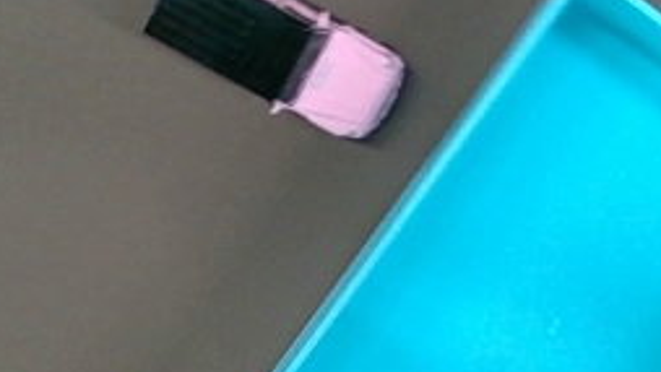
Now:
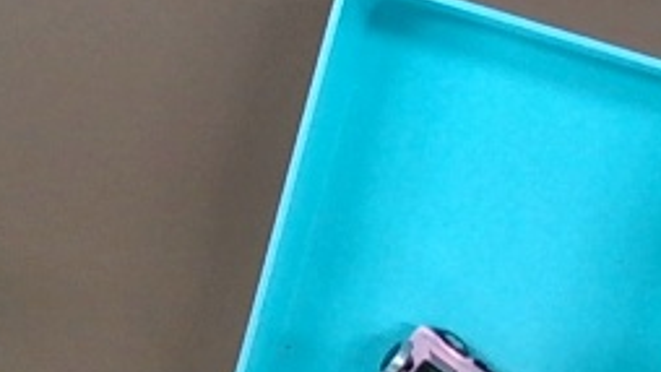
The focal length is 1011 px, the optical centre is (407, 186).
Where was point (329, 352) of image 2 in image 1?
[375, 334]
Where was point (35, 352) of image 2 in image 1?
[57, 238]
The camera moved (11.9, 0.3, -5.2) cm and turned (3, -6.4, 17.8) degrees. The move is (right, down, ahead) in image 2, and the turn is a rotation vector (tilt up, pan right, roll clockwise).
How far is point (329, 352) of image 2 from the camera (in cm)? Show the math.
In image 1: (375, 334)
Lens distortion: small
With the camera's turn undone = (375, 334) rotated by (-3, 6.4, -17.8) degrees = (542, 374)
Parallax in x = 542 - 329 = 213 px
Pixels from centre = 542 - 407 = 135 px
Depth = (focal length × move right - pixels from centre × move ahead) / parallax = (1011 × 11.9 - 135 × (-5.2)) / 213 = (12030.9 - (-702)) / 213 = 12732.9 / 213 = 59.8 cm
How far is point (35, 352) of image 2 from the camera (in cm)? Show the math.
In image 1: (57, 238)
Lens distortion: small
With the camera's turn undone = (57, 238) rotated by (-3, 6.4, -17.8) degrees = (215, 373)
Parallax in x = 215 - 35 = 180 px
Pixels from centre = 215 - 407 = -192 px
Depth = (focal length × move right - pixels from centre × move ahead) / parallax = (1011 × 11.9 - (-192) × (-5.2)) / 180 = (12030.9 - 998.4) / 180 = 11032.5 / 180 = 61.3 cm
